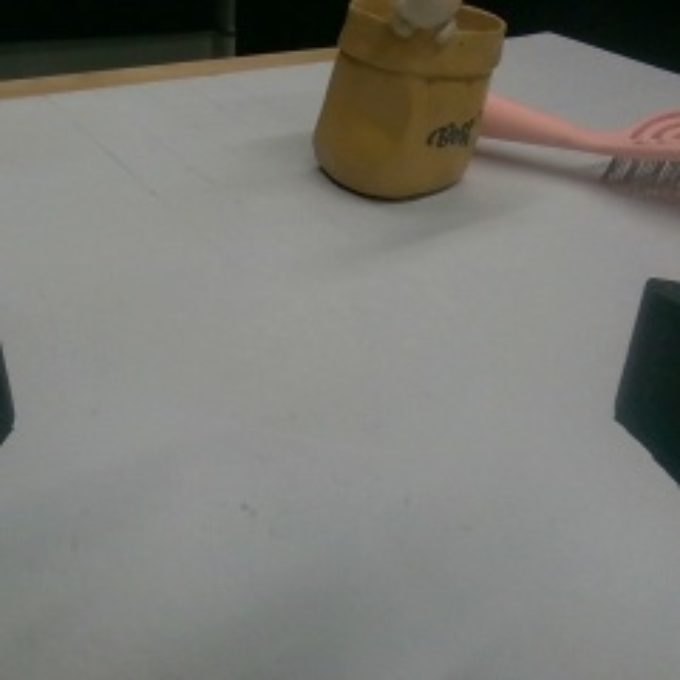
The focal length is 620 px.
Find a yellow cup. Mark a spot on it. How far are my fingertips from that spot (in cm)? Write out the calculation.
Where the fingertips would meet: pixel (311, 314), depth: about 10.8 cm
Yellow cup: pixel (398, 123), depth: about 27.8 cm
Forward = object depth - fingertip depth = 27.8 - 10.8 = 17.0 cm
Right of the fingertips: about 4.7 cm
Down from the fingertips: about -9.4 cm
Distance = sqrt(forward^2 + right^2 + down^2) = sqrt(17.0^2 + 4.7^2 + (-9.4)^2) = 20.0 cm
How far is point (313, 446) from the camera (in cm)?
17.7
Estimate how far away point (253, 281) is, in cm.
23.9
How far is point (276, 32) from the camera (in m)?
1.747
